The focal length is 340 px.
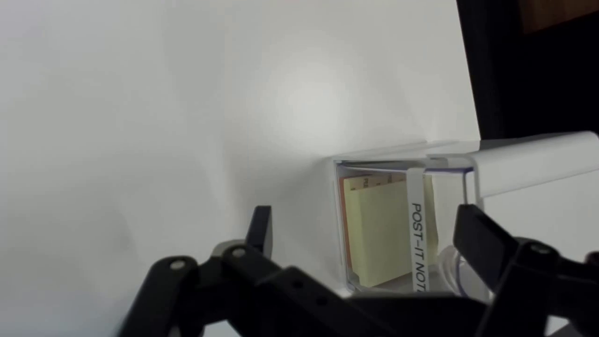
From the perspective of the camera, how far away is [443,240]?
18.2 centimetres

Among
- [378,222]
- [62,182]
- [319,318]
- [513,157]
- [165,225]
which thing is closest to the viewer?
[319,318]

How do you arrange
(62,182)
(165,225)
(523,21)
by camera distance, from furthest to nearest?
(523,21), (165,225), (62,182)

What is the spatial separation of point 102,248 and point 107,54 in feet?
0.387

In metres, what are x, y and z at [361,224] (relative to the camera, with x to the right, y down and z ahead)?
(0.044, 0.041, 0.257)

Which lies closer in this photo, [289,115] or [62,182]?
[62,182]

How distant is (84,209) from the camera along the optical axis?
0.204 meters

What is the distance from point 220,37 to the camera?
0.237m

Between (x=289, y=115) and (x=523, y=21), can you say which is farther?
(x=523, y=21)

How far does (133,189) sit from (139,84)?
66 millimetres

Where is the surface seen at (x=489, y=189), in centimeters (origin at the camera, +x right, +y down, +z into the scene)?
(9.1, 0.9, 16.6)

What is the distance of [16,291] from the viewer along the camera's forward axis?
0.628 ft

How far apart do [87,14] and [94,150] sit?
0.080 metres

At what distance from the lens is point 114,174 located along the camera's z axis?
0.211 meters

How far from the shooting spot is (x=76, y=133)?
0.201 meters

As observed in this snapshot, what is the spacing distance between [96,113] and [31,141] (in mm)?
36

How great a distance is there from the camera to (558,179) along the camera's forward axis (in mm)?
190

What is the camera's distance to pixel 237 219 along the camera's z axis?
0.248m

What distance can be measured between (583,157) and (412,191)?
4.15 inches

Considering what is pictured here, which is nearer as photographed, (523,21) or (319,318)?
(319,318)

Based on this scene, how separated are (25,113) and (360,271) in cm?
23.9

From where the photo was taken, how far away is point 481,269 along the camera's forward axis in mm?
139

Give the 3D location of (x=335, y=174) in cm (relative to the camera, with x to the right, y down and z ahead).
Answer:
(2.7, 0.3, 27.9)
